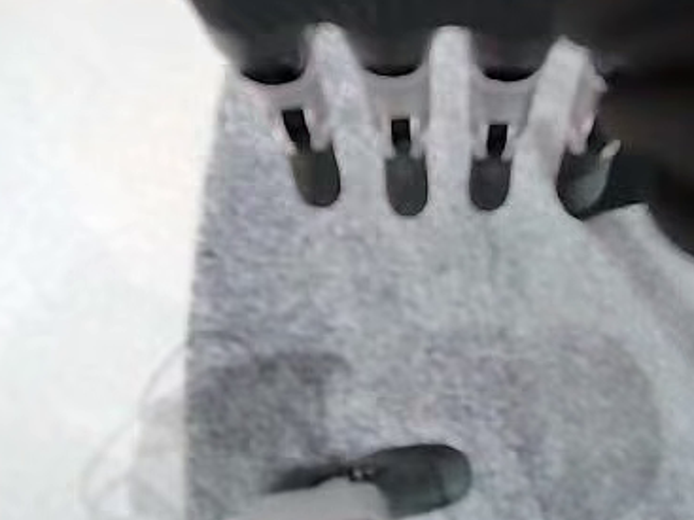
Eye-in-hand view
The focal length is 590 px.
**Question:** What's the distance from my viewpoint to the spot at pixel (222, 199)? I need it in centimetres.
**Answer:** 66 cm

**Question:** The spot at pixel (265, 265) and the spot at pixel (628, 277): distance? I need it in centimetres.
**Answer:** 42 cm

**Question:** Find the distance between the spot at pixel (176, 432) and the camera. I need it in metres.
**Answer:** 0.60 m

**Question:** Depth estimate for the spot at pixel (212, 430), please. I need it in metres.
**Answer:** 0.60 m

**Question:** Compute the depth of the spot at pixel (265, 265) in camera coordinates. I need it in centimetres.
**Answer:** 64 cm

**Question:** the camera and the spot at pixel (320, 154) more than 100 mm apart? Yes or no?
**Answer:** Yes

